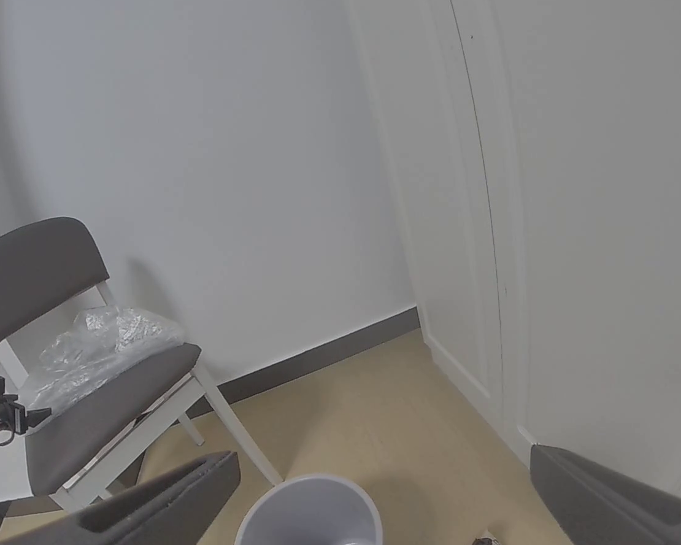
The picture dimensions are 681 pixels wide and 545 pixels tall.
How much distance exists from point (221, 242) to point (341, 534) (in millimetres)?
809

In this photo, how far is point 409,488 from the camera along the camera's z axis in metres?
0.601

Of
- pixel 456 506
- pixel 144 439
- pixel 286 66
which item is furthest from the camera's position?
pixel 286 66

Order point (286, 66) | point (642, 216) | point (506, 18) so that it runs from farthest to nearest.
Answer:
1. point (286, 66)
2. point (506, 18)
3. point (642, 216)

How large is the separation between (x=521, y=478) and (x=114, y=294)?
3.949 feet

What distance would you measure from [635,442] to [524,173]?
34.3cm

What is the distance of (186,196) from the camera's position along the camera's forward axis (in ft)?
2.823

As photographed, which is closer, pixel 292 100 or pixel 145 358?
pixel 145 358

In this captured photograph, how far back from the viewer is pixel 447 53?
36.4 cm

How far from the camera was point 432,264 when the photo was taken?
678 millimetres

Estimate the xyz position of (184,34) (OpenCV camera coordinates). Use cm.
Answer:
(-44.3, -65.5, 72.3)

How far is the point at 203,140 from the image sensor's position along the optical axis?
0.827 m

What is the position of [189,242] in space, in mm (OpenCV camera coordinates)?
(-445, -92, 899)

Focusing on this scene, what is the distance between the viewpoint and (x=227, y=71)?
783mm

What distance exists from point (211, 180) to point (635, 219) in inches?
36.59

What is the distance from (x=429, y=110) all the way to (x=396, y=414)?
74.6 cm

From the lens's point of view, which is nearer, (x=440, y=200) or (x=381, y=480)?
(x=440, y=200)

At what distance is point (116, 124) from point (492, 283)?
3.336ft

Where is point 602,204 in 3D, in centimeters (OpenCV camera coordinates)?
(23.8, -6.8, 23.0)

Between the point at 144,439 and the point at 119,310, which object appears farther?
the point at 119,310

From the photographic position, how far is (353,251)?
102.1 centimetres

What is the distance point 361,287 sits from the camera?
3.491 feet

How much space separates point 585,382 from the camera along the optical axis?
1.014 feet
